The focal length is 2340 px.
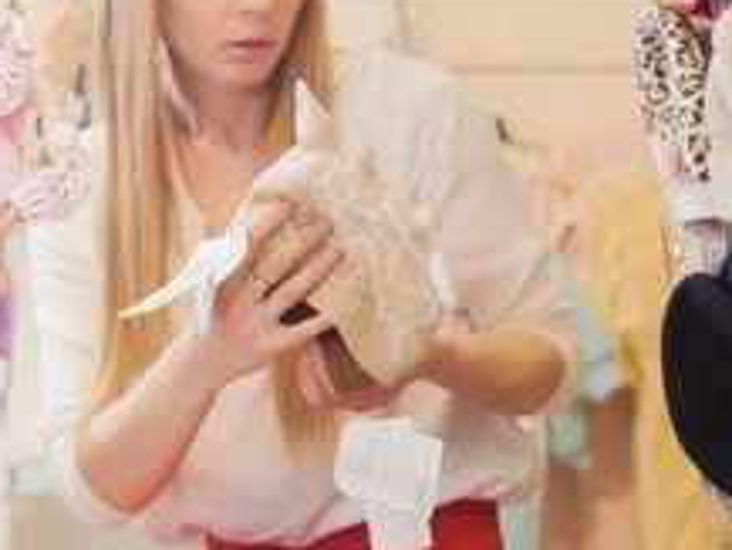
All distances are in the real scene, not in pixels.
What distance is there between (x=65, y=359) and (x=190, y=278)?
47 centimetres

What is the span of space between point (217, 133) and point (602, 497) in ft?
4.86

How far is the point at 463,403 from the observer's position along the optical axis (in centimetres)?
249

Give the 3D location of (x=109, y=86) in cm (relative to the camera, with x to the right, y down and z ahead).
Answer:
(-28, -21, 254)

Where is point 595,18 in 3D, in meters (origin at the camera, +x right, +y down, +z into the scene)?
(0.42, -0.47, 4.27)

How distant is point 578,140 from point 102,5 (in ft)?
5.55

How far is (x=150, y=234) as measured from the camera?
2491 mm

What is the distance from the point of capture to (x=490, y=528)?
2.48 metres

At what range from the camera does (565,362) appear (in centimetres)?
253

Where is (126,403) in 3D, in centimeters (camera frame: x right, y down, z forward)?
(-24, 13, 234)

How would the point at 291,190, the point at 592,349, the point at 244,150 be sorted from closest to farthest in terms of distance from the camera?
1. the point at 291,190
2. the point at 244,150
3. the point at 592,349

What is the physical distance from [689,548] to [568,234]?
0.57 meters

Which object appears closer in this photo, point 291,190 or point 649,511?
point 291,190

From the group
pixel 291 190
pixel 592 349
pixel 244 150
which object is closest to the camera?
pixel 291 190

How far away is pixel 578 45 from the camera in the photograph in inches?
168

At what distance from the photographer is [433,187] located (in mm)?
2571

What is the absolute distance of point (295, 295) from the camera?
219 centimetres

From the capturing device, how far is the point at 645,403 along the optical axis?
149 inches

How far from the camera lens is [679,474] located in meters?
3.77

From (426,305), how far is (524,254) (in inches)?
15.4

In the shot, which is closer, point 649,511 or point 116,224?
point 116,224

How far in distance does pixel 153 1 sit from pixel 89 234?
0.29m

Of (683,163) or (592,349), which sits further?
(592,349)
